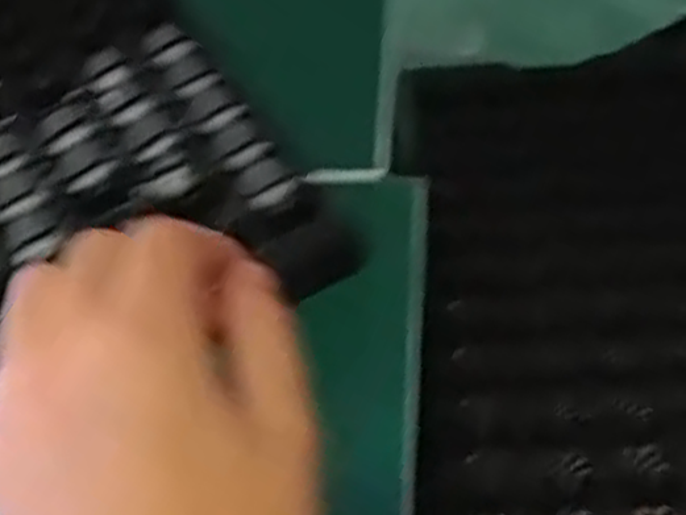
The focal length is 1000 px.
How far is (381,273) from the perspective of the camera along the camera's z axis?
49.7 centimetres

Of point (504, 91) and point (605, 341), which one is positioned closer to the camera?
point (605, 341)

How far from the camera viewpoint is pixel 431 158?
0.608 metres

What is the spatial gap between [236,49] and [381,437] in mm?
420

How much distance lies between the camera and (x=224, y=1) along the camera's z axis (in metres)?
0.761

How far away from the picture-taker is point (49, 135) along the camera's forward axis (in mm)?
555

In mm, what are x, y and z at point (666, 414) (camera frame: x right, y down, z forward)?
(162, 78, 499)

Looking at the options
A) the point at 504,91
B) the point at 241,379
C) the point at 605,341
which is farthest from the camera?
the point at 504,91

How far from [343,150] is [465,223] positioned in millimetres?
226

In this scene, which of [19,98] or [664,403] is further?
[19,98]

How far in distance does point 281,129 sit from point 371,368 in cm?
36.7

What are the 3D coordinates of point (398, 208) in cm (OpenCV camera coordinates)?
(2.9, -2.5, 51.7)

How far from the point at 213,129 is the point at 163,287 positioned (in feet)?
0.976

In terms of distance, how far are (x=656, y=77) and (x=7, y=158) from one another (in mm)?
423

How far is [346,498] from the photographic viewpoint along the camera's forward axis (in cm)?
44.8

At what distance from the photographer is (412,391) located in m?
0.462

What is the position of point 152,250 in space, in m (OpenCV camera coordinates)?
(-0.049, -0.002, 0.259)

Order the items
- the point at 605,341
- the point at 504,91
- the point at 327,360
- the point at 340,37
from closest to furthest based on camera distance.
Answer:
the point at 327,360
the point at 605,341
the point at 504,91
the point at 340,37

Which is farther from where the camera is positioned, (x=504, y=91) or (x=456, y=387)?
(x=504, y=91)

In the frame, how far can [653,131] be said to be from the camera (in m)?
0.632

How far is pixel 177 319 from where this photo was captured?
251mm

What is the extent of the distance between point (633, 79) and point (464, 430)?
29.5cm

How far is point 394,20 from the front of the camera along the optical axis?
1780 mm
